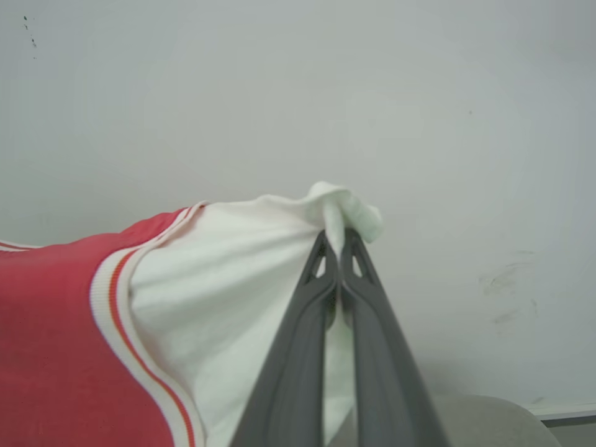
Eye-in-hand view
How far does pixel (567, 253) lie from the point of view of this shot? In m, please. 0.443m
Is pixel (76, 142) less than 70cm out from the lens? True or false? true
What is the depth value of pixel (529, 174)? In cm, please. 39.6cm
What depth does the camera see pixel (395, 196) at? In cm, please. 43.2cm
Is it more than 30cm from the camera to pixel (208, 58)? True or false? true
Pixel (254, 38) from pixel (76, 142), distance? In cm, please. 29.0cm
